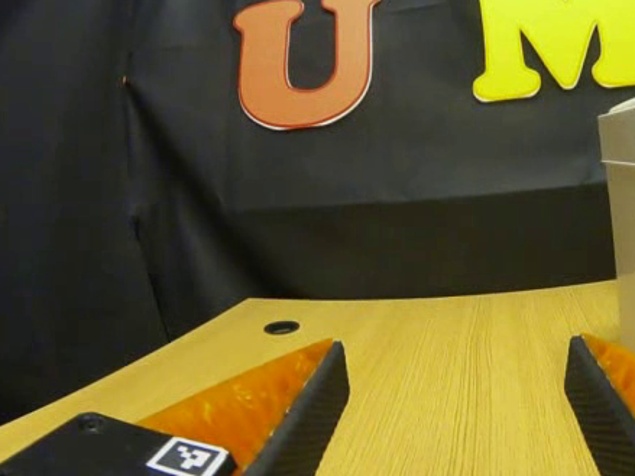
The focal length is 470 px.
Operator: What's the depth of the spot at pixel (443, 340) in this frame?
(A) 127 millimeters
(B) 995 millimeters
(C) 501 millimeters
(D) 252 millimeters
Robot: C
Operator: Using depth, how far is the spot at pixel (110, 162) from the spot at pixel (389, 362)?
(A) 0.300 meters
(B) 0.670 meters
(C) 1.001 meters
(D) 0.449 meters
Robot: B
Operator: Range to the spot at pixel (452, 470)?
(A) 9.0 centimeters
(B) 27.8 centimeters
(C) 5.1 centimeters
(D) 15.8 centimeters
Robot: B
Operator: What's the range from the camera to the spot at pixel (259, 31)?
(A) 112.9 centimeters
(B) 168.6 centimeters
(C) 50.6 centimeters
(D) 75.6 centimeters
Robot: D
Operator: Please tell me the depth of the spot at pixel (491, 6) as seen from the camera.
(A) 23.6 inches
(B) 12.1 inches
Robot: A
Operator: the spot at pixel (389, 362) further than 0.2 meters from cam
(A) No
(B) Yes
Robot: B
